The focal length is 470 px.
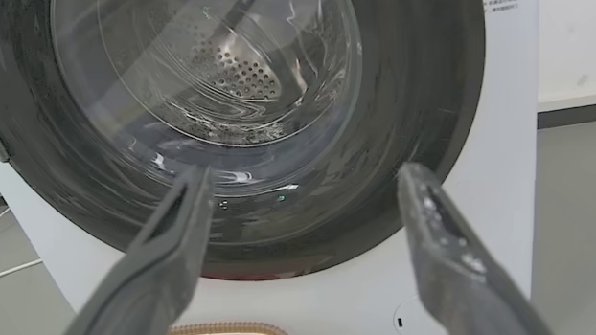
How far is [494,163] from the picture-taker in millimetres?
495

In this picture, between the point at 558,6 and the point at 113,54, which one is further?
the point at 558,6

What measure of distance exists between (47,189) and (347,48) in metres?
0.364

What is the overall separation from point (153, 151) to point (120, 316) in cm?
48.3

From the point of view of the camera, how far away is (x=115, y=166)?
525mm

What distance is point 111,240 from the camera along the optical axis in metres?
0.552

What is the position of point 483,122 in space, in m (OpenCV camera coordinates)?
(0.184, -0.045, 0.466)

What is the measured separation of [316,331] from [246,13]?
44.7cm

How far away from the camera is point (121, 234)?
1.785ft

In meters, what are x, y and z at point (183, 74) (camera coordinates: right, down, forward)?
(-0.126, -0.103, 0.510)

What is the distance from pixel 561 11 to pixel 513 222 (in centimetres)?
63.5

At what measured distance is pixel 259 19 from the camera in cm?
46.2

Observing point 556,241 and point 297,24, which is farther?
point 556,241

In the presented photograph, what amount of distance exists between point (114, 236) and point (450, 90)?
0.403 metres

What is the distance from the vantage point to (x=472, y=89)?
393 mm

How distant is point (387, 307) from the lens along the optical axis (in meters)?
0.636

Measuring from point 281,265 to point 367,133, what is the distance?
7.36 inches

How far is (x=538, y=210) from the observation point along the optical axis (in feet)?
2.979

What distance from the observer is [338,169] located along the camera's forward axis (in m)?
0.482

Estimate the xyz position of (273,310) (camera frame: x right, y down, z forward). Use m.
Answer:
(-0.035, 0.196, 0.653)

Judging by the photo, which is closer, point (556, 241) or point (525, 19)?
point (525, 19)
